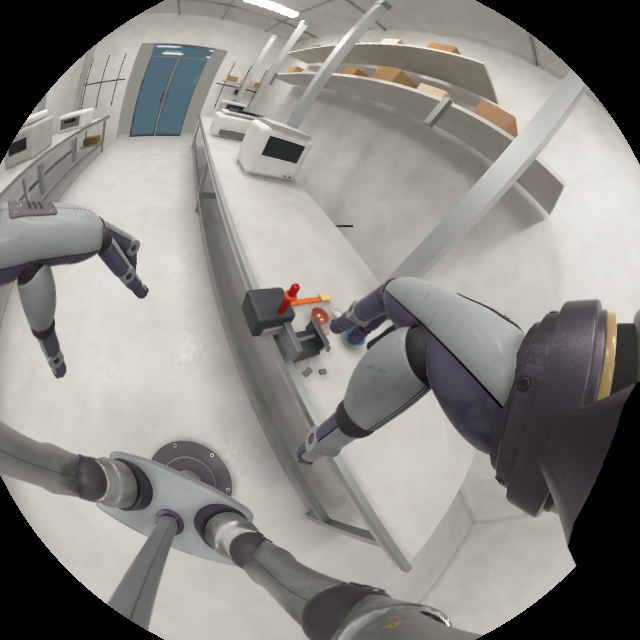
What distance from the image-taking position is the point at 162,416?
1.026 meters

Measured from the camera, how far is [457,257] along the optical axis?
162.9 centimetres

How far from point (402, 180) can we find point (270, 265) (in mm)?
1883

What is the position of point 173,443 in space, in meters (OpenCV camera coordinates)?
(-0.896, 0.755, 0.941)

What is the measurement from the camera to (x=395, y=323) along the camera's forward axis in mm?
109

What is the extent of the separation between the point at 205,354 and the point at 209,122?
449.0 cm

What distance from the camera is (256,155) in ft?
4.504

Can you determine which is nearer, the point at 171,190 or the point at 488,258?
the point at 488,258

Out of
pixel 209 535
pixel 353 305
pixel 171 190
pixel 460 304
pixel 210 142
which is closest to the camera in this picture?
pixel 460 304

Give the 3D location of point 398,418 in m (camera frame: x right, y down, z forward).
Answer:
(0.347, 0.436, 0.836)

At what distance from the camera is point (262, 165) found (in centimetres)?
148.5

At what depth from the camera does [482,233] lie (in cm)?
139.0

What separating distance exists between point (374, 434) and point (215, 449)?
3.386 feet

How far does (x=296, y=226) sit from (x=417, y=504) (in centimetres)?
168.2

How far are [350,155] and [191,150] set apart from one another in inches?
159.25

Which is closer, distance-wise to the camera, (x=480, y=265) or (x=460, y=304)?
(x=460, y=304)

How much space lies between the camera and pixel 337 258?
4.348 ft

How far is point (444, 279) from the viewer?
1.773 meters

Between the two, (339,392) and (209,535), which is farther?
(339,392)

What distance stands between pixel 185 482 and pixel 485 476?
2835 millimetres

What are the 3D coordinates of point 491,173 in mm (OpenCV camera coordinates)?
(729, -623, 547)

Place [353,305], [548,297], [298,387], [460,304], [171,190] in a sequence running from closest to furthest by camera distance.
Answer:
1. [460,304]
2. [353,305]
3. [298,387]
4. [548,297]
5. [171,190]

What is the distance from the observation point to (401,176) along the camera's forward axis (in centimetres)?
184.3
